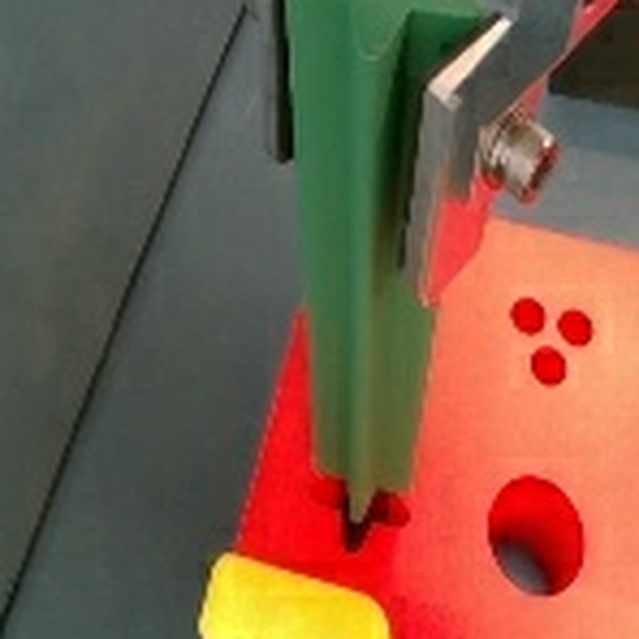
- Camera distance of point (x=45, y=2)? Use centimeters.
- 35.4 centimeters.
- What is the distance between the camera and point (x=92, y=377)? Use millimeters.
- 342 millimeters.
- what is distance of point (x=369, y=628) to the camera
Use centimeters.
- 14.2 centimeters.
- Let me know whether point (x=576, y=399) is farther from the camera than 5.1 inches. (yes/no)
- Yes.
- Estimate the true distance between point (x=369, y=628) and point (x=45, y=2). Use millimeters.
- 315 millimeters.
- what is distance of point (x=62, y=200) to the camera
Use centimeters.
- 34.4 centimeters.
